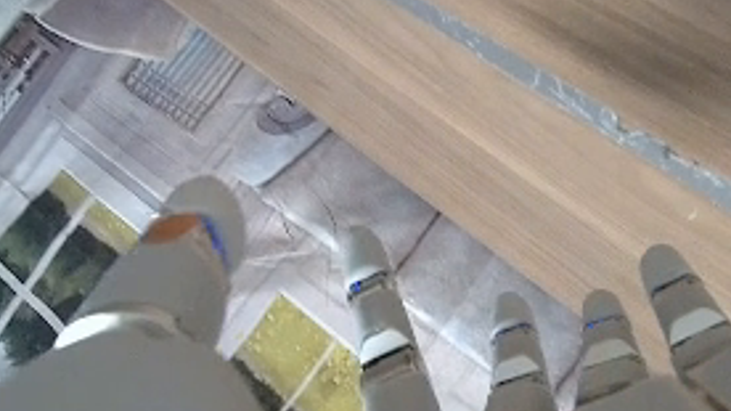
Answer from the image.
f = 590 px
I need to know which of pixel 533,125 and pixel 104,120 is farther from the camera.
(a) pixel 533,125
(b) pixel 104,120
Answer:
b
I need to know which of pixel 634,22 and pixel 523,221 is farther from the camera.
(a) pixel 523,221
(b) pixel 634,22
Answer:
a
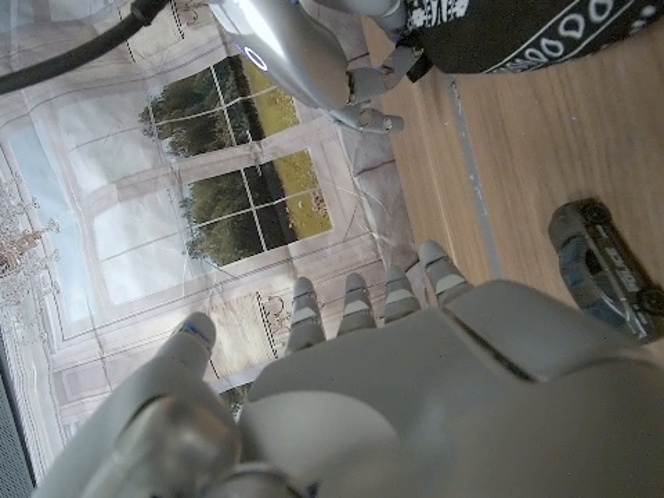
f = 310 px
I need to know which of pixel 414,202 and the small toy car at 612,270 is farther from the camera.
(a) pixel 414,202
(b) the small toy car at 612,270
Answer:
a
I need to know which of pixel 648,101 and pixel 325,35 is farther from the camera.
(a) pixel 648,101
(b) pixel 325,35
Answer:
b
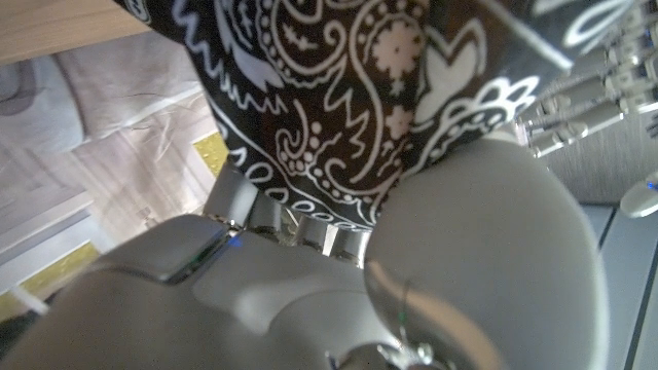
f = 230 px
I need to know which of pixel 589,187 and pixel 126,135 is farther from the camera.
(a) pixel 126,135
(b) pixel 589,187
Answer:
b
